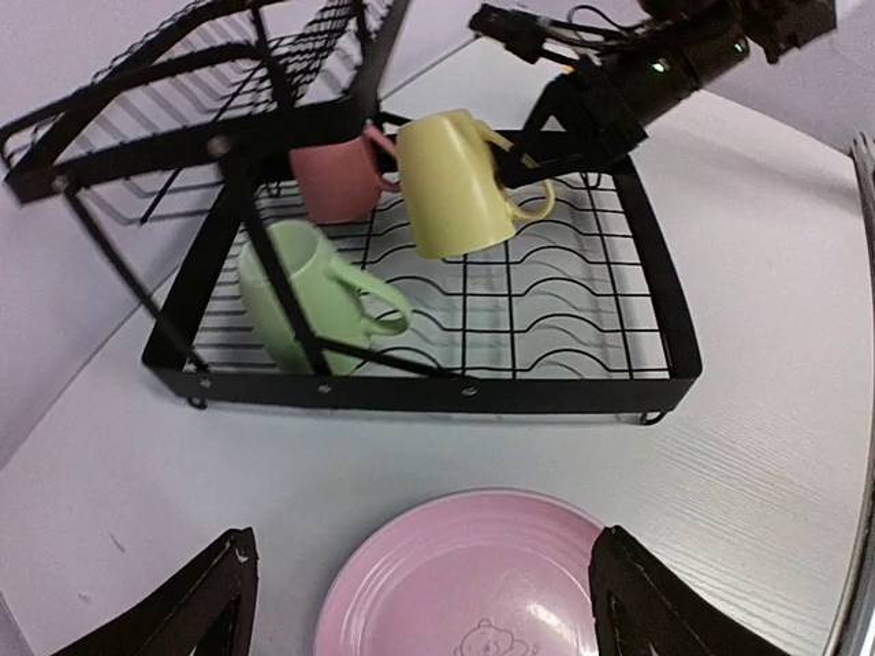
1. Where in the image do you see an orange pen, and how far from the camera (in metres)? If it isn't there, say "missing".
missing
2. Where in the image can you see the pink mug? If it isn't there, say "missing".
(339, 174)
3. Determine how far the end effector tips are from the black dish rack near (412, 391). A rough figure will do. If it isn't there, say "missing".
0.21 meters from the fingertips.
